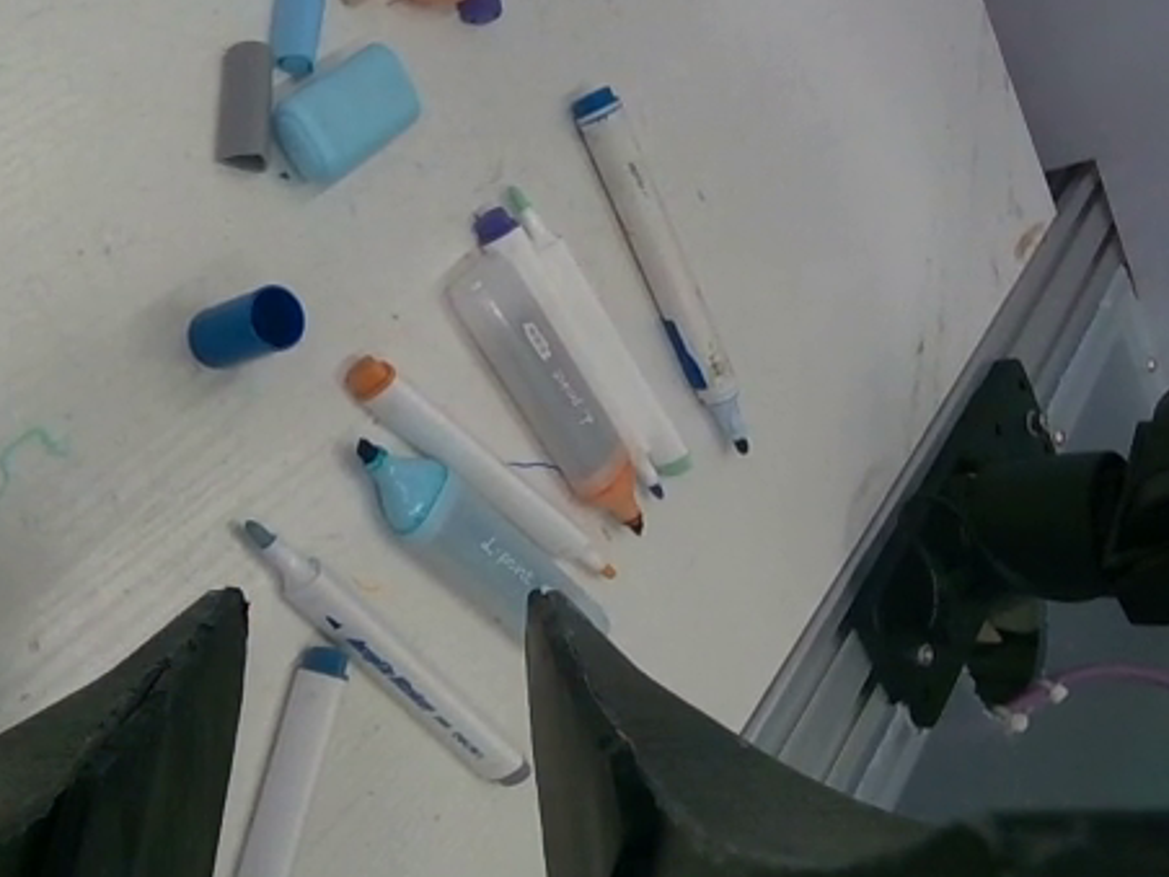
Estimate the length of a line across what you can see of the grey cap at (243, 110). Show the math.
True span ~ 3.2 cm
Edge pixels: (240, 168), (248, 42)
Span in the image = sqrt((248 - 240)**2 + (168 - 42)**2) = 126 px
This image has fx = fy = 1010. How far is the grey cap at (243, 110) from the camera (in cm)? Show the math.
Distance from the camera = focal length * true span / span in the image = 1010 * 3.2 / 126 = 25.7 cm
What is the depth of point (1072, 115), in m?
0.605
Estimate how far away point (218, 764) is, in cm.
12.1
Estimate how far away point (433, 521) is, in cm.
26.9
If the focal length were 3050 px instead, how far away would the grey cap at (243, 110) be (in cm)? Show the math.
Distance from the camera = focal length * true span / span in the image = 3050 * 3.2 / 126 = 77.5 cm
